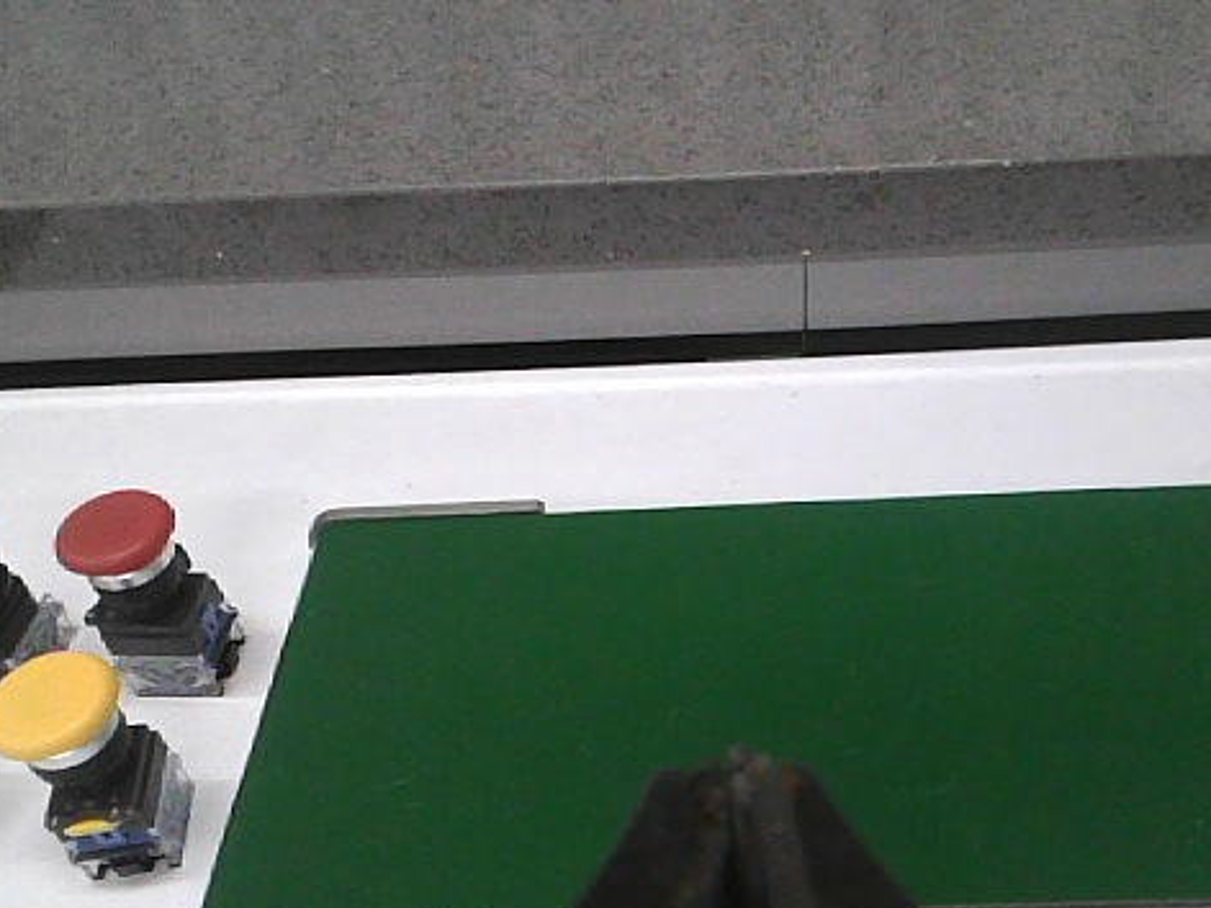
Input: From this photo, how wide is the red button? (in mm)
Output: 35 millimeters
